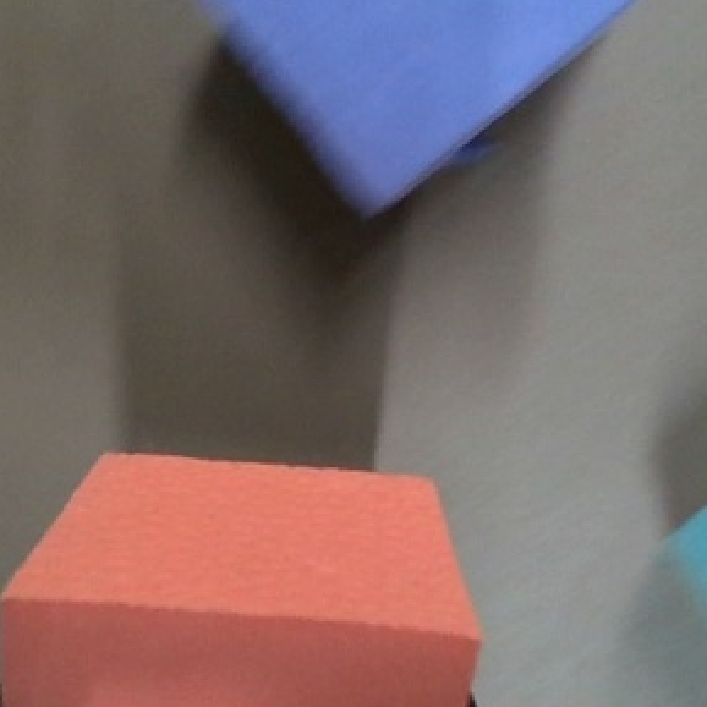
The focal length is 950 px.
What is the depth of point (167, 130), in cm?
22.7
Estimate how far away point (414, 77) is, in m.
0.162
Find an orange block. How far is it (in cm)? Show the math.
Position in the image: (243, 642)
Opposite edges: (3, 689), (468, 689)
Size in the image = 468 - 3 = 465 px
Actual size: about 5.8 cm
Depth = focal length * actual size / size in the image = 950 * 5.8 / 465 = 11.8 cm
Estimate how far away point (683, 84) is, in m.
0.211
